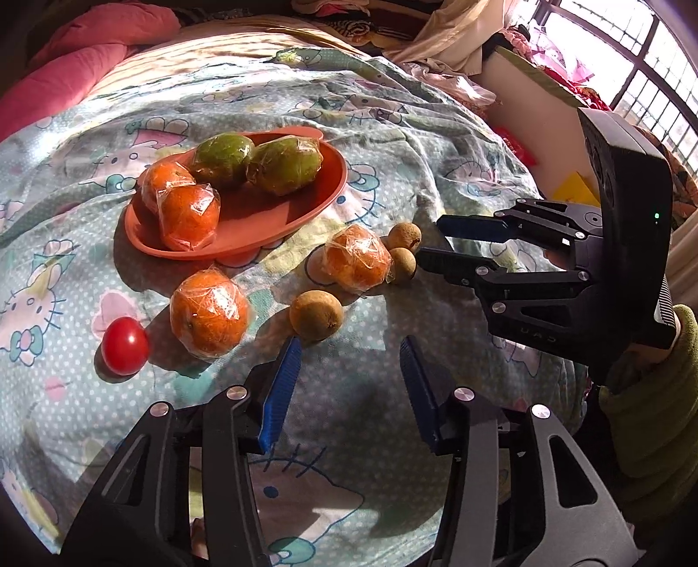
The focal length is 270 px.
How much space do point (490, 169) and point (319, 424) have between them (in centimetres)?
32.9

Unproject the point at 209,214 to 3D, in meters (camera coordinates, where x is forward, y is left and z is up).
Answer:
(0.135, 0.079, 0.037)

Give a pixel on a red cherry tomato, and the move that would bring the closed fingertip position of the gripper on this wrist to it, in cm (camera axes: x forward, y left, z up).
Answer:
[125, 346], offset (-3.7, 10.7, 0.2)

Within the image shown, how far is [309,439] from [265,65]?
52.4 centimetres

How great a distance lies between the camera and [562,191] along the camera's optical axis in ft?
3.103

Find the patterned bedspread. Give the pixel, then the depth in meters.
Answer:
(393, 153), 0.219 meters

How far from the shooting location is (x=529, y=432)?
5.5cm

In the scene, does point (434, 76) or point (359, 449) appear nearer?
point (359, 449)

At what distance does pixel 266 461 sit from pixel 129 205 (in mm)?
180

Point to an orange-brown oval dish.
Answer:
[279,223]

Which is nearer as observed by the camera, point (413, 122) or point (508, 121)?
point (413, 122)

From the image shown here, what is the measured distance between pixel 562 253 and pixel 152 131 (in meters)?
0.359

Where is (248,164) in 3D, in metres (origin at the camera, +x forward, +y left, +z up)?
(0.163, 0.068, 0.078)

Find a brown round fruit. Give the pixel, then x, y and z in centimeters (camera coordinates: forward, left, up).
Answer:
(316, 315), at (13.0, 1.5, -1.8)

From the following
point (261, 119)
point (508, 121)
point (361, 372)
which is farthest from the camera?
point (508, 121)

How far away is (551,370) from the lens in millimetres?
157

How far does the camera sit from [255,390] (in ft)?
0.261

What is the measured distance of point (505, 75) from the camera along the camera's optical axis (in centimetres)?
105.6

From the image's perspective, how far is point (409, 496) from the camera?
0.338 feet

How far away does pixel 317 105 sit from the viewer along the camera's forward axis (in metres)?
0.272

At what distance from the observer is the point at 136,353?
97mm
